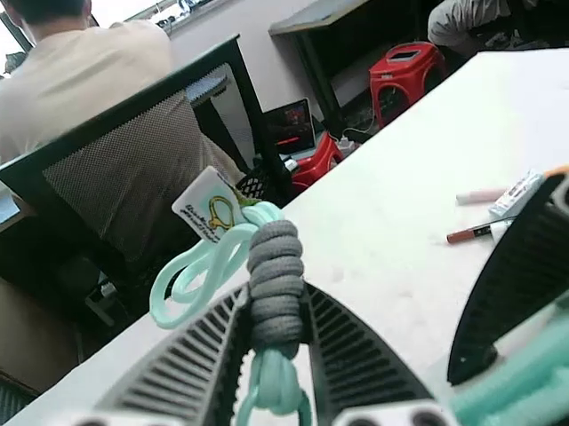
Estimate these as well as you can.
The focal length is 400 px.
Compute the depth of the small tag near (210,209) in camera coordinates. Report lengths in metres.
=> about 0.149 m
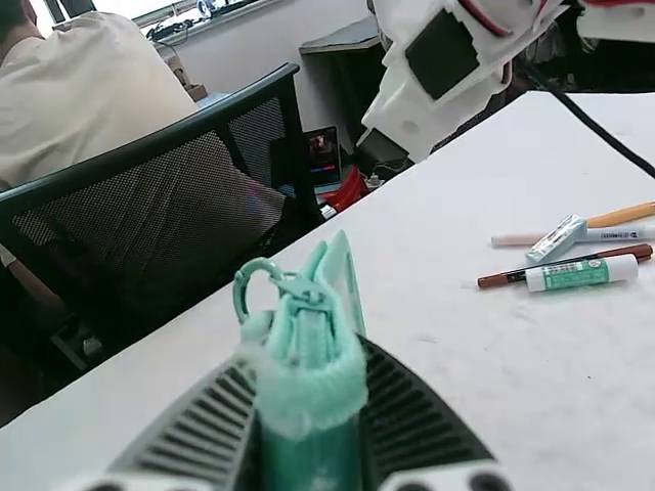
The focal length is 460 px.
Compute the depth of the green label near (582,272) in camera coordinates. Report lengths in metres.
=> about 0.373 m
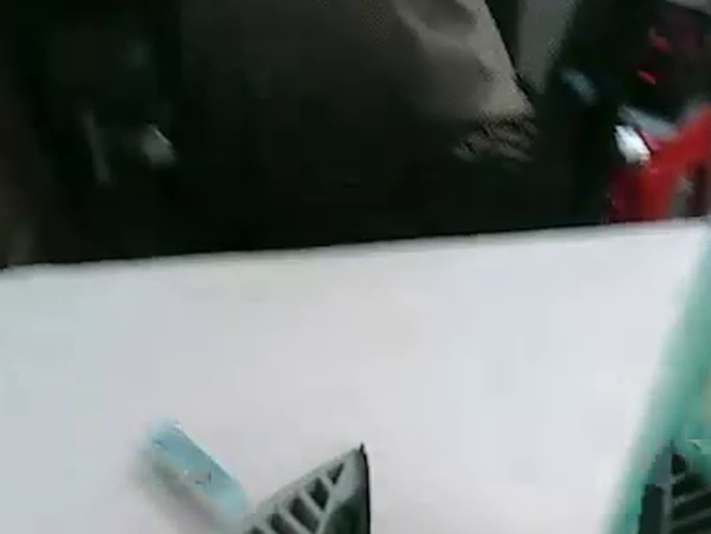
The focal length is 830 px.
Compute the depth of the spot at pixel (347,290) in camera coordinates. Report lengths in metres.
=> about 0.520 m
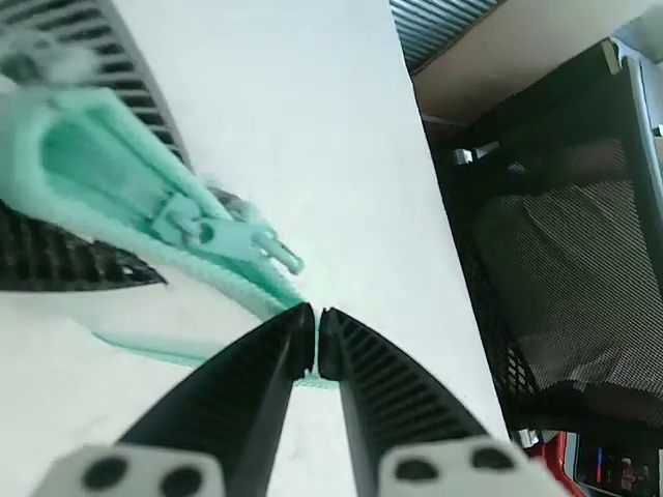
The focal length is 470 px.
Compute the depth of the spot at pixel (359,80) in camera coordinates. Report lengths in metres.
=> about 0.472 m
